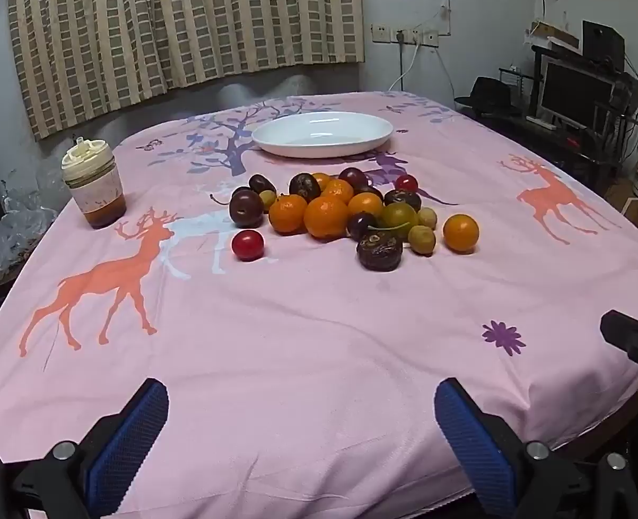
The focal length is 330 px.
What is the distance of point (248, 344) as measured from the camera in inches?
8.95

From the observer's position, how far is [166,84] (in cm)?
99.4

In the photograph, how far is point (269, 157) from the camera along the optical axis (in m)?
0.526

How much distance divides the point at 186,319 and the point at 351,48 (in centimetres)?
125.1

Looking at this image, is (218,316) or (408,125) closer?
(218,316)

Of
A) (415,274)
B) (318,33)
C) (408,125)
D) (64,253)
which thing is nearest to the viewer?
(415,274)

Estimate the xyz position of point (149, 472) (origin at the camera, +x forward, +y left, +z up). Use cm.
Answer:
(14.3, 10.0, -12.3)

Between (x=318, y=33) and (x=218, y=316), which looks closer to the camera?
(x=218, y=316)

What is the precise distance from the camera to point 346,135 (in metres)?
0.606

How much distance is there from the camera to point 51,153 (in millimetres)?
1050

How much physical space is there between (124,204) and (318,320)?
37.5 cm

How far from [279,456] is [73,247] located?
404mm

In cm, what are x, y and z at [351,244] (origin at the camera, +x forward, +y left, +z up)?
(32.1, -3.2, 1.5)

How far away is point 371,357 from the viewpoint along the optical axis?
0.666 ft

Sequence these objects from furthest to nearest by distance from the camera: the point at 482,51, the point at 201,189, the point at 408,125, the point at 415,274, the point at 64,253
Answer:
the point at 482,51 > the point at 408,125 > the point at 201,189 > the point at 64,253 > the point at 415,274

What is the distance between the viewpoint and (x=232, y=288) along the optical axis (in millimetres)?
282

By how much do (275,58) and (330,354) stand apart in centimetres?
125.5

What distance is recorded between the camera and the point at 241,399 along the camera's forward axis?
0.186m

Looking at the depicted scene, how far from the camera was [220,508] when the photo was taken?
0.133 metres

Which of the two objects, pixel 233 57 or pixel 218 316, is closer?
pixel 218 316

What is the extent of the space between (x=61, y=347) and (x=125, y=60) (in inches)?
44.94

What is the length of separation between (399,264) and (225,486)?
0.759ft

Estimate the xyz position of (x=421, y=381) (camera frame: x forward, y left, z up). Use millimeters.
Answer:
(182, -63, -72)
